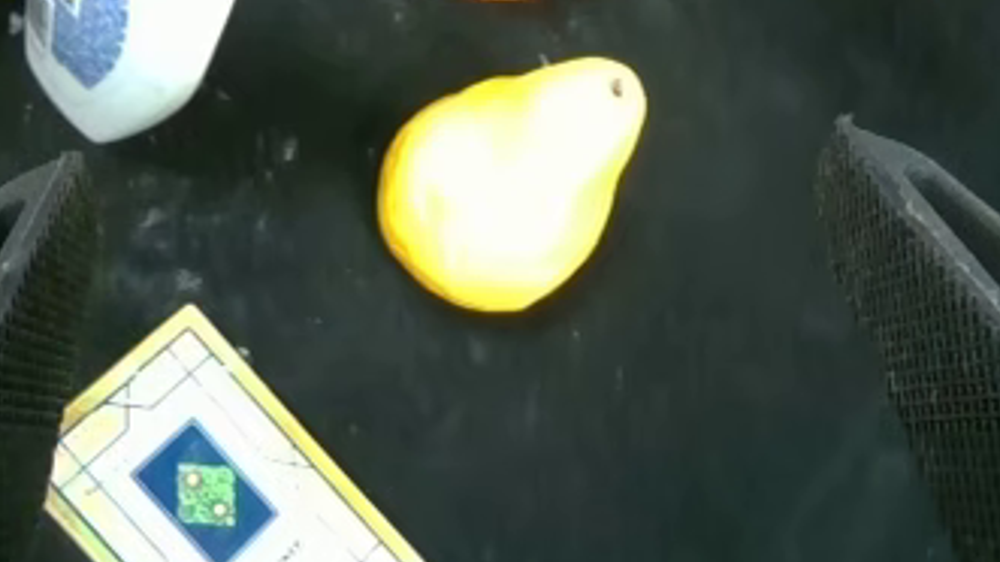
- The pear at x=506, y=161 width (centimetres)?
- 6.3 cm or so.
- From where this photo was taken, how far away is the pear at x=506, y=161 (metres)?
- About 0.270 m from the camera.
